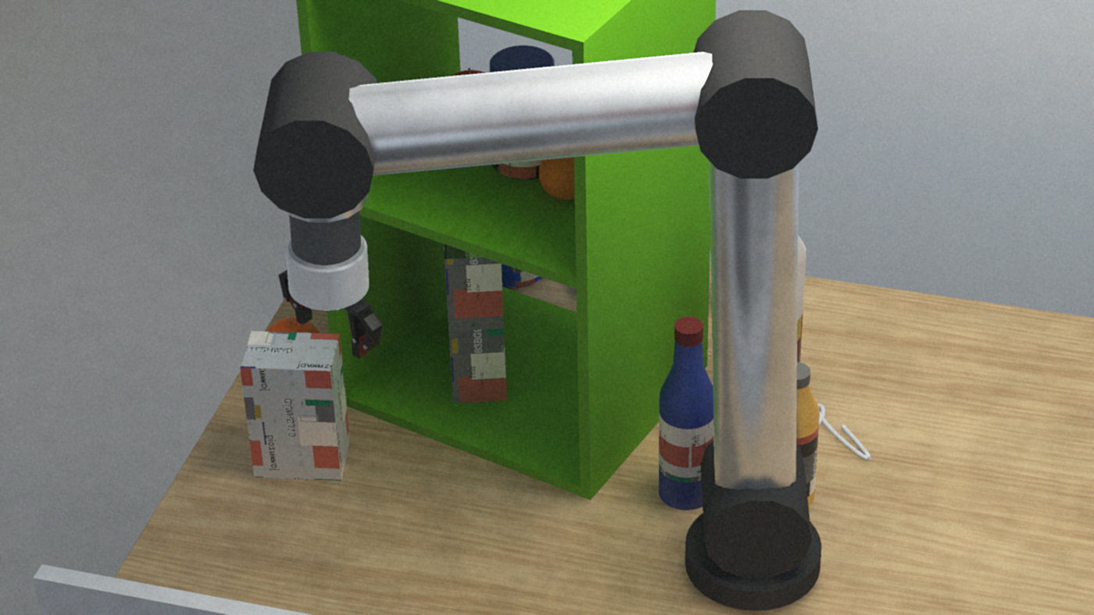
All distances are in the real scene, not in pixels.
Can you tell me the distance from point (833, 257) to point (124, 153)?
1.815 metres

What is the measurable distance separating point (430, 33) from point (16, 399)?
5.419 ft

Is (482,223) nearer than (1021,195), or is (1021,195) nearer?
(482,223)

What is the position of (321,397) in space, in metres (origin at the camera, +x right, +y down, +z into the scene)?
(-0.243, 0.097, 2.555)

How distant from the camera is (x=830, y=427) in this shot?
105.24 inches

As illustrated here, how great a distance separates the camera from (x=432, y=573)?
250.6 cm

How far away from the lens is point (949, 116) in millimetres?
3125

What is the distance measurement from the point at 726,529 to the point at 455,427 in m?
0.411

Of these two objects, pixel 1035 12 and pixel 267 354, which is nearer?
pixel 267 354

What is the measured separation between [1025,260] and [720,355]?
1.048 m

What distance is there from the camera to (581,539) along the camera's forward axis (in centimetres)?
254.2

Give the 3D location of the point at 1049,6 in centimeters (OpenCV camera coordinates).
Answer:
(63.4, -38.0, 299.0)

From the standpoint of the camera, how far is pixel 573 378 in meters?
2.740

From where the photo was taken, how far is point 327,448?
2.598 meters

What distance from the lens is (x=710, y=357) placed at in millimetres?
2788

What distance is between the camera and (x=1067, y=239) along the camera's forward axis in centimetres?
318.8

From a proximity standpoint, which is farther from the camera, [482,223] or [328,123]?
[482,223]
